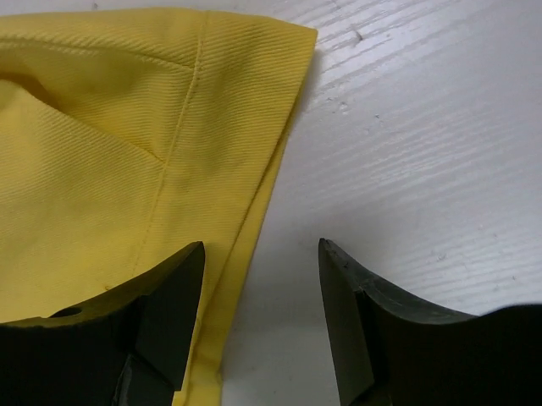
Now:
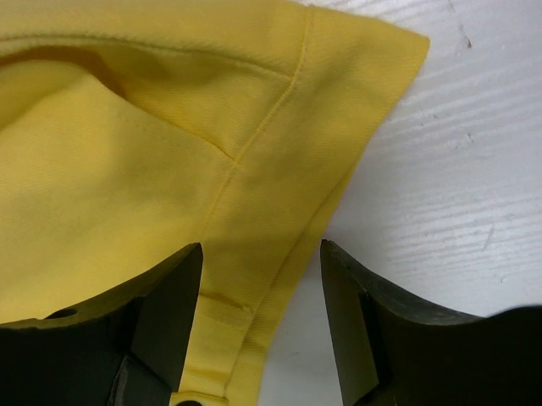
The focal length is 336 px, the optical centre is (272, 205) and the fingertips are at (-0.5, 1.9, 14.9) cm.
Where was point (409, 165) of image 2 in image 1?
[330, 152]
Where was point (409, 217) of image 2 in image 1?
[341, 205]
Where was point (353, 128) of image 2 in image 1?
[267, 118]
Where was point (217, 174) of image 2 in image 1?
[151, 179]
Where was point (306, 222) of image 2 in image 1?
[240, 222]
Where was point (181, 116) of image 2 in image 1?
[113, 126]
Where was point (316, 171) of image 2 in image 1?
[241, 165]
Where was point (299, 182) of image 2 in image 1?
[227, 178]
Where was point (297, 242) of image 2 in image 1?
[234, 244]
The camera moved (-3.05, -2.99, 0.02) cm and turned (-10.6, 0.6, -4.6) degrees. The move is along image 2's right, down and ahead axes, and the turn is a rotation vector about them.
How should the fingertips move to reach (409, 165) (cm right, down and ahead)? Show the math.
Match in image 1: (330, 152)
Lens distortion: small
With the camera's turn undone = (330, 152) rotated by (10.6, -0.6, 4.6) degrees = (336, 91)
Shift in y = 91 - 165 = -74 px
Pixels from centre = 91 - 205 = -114 px
Depth = (focal length * move down - pixels from centre * move ahead) / shift = (336 * (-2.99) - (-114) * 0.02) / (-74) = (-1004.64 - (-2.28)) / (-74) = -1002.36 / (-74) = 13.5 cm
Right of the camera = (x - centre x) * depth / focal length = (409 - 272) * 13.5 / 336 = 5.5 cm
Down from the camera = (y - centre y) * depth / focal length = (165 - 205) * 13.5 / 336 = -1.6 cm
From the fingertips = (right, down, depth) - fingertips = (5.5, -1.6, 13.5) - (-0.5, 1.9, 14.9) = (6.0, -3.5, -1.4) cm
Between the fingers? no
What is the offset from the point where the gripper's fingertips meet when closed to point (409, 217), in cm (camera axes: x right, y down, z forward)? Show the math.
Match in image 1: (341, 205)
Lens distortion: small
With the camera's turn undone = (341, 205) rotated by (10.6, -0.6, 4.6) degrees = (341, 148)
Shift in y = 148 - 217 = -69 px
Pixels from centre = 148 - 205 = -57 px
Depth = (focal length * move down - pixels from centre * move ahead) / shift = (336 * (-2.99) - (-57) * 0.02) / (-69) = (-1004.64 - (-1.14)) / (-69) = -1003.5 / (-69) = 14.5 cm
Right of the camera = (x - centre x) * depth / focal length = (409 - 272) * 14.5 / 336 = 5.9 cm
Down from the camera = (y - centre y) * depth / focal length = (217 - 205) * 14.5 / 336 = 0.5 cm
From the fingertips = (right, down, depth) - fingertips = (5.9, 0.5, 14.5) - (-0.5, 1.9, 14.9) = (6.4, -1.4, -0.4) cm
Between the fingers? no
